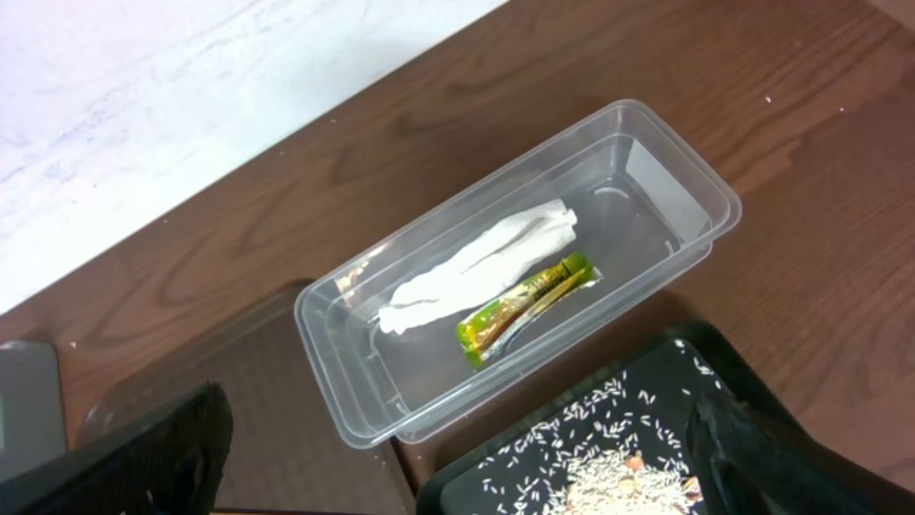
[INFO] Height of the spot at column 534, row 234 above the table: 3cm
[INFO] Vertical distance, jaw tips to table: 32cm
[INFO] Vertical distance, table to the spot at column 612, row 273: 0cm
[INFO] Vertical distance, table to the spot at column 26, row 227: 8cm
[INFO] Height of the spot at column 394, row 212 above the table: 0cm
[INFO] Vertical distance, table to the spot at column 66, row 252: 3cm
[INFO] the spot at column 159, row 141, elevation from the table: 9cm
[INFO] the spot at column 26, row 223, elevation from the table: 9cm
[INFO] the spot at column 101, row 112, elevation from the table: 14cm
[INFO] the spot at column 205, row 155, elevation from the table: 4cm
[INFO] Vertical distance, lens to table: 42cm
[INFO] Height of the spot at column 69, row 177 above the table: 11cm
